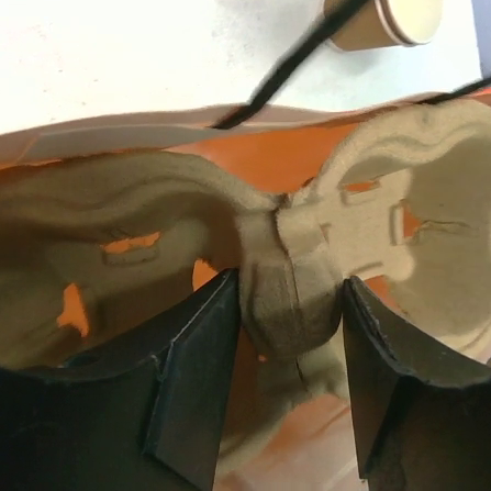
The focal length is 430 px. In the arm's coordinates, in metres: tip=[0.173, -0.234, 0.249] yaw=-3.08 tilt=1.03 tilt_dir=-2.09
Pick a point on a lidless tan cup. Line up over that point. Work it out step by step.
Lidless tan cup: at (385, 9)
Where the gripper would land: (290, 282)
Gap right in the image ≈ 0.217 m
Gap up in the image ≈ 0.193 m
Image right, in the arm's axes = (cos(yaw), sin(yaw)) = (cos(-3.08), sin(-3.08)) = (-0.998, -0.062)
Image up, in the arm's axes = (-sin(yaw), cos(yaw)) = (0.062, -0.998)
Move = gap right · image right + gap up · image up = 0.217 · (-0.998, -0.062) + 0.193 · (0.062, -0.998) = (-0.205, -0.206) m
New position = tip + move = (0.173, -0.234) + (-0.205, -0.206) = (-0.032, -0.440) m
Distance to move = √((-0.205)² + (-0.206)²) = 0.291 m
Already lined up (within 0.02 m)? 0.291 ≥ 0.02, so no
